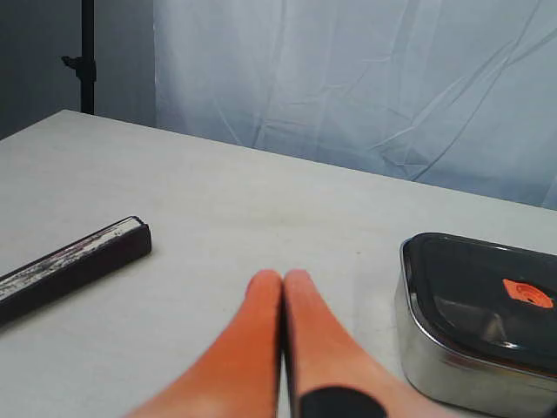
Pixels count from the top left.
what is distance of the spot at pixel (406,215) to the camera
603 millimeters, roughly.
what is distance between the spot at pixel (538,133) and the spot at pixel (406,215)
The distance is about 307 millimeters.
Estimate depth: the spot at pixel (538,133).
Roughly 720 millimeters from the viewpoint.
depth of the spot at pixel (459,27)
Depth: 660 millimeters.
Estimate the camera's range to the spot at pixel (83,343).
Estimated at 334 millimeters.
